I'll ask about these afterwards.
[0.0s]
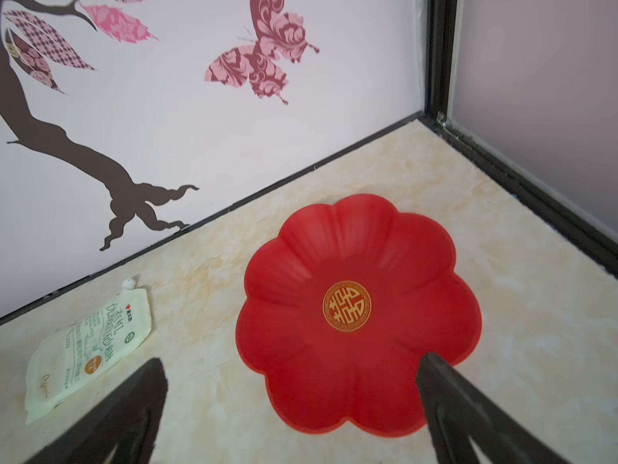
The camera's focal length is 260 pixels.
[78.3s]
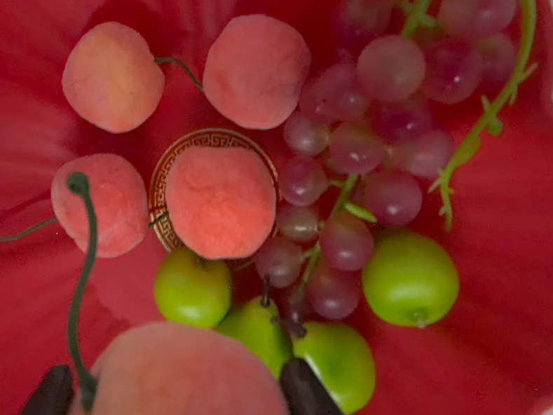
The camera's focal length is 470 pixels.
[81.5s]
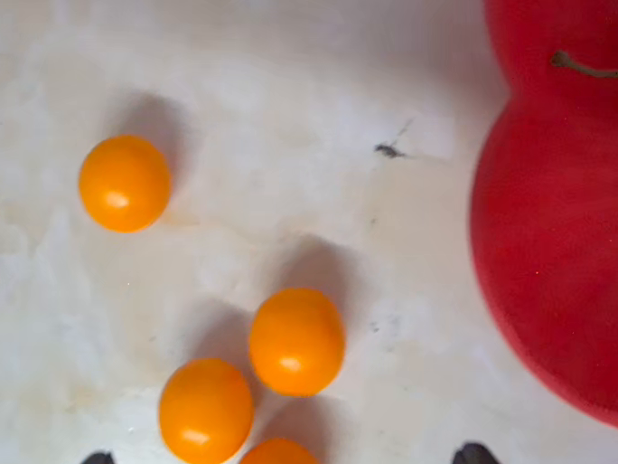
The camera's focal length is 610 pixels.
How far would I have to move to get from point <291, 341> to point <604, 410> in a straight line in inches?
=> around 3.5 in
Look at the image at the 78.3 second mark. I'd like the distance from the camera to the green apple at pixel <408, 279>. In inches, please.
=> around 6.9 in
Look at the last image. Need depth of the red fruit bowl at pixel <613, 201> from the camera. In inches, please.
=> around 8.1 in
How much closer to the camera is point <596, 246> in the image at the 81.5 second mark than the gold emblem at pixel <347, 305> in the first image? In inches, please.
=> 5.2 in
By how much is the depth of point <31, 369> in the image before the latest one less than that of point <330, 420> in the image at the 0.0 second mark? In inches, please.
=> 1.6 in
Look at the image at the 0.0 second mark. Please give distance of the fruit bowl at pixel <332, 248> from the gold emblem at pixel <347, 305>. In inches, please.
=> around 3.0 in
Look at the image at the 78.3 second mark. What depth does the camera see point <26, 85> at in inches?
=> around 7.2 in
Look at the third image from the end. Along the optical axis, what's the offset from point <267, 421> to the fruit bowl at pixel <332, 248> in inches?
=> around 3.3 in
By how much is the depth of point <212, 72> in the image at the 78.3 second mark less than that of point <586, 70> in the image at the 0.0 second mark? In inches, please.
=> 4.5 in
